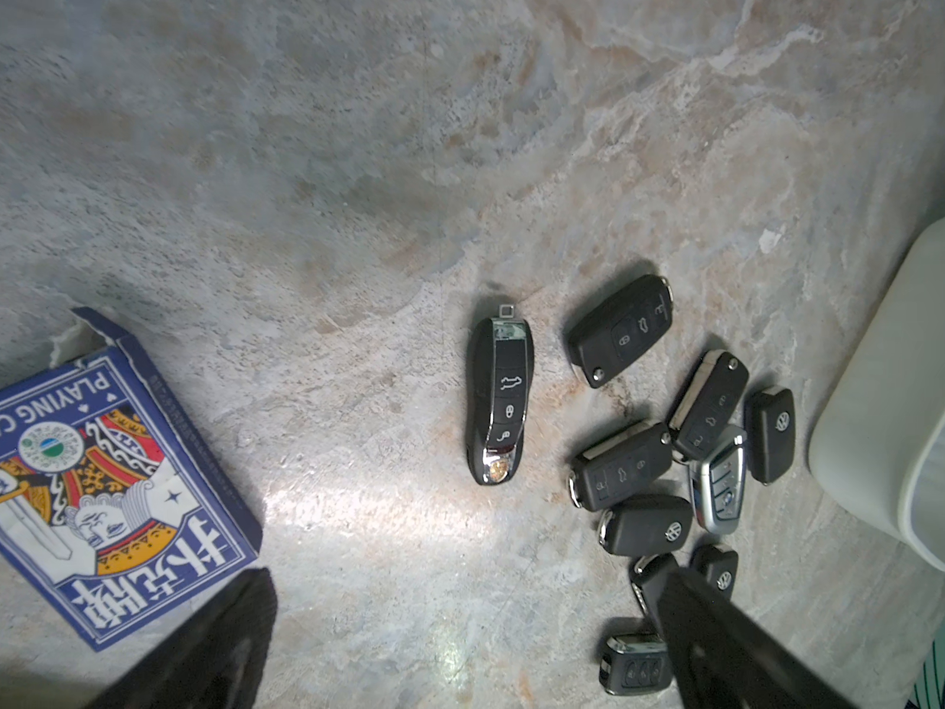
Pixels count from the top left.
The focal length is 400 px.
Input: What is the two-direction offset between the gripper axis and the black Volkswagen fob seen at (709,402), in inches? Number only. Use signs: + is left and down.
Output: -5.7, 1.5
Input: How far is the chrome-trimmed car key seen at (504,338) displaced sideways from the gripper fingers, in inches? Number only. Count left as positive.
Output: -0.7
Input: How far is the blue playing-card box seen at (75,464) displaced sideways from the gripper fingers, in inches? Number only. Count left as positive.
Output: 4.8
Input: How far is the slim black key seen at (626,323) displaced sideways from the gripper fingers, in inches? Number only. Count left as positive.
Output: -3.2
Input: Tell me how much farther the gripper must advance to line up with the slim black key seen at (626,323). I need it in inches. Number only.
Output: 4.9
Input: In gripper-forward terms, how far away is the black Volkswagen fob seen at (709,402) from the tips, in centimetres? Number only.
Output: 13.6
